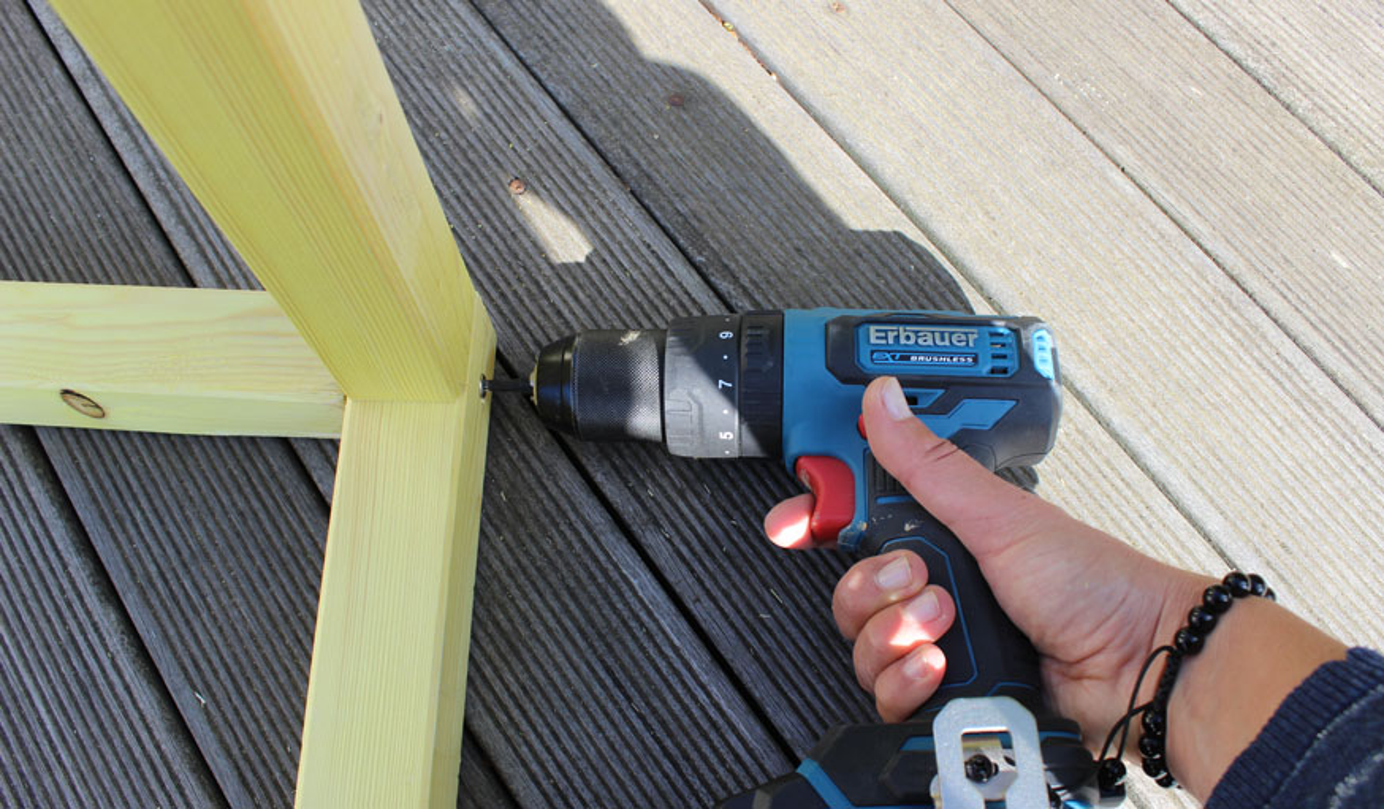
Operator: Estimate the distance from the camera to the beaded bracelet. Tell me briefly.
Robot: Estimated at 352 millimetres.
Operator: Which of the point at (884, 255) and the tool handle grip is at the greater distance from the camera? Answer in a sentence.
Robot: The point at (884, 255) sits farther back.
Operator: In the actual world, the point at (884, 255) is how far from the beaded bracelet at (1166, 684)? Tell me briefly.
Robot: Estimated: 211 millimetres.
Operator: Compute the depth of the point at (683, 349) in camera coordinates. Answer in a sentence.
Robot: The camera is 401 millimetres from the point at (683, 349).
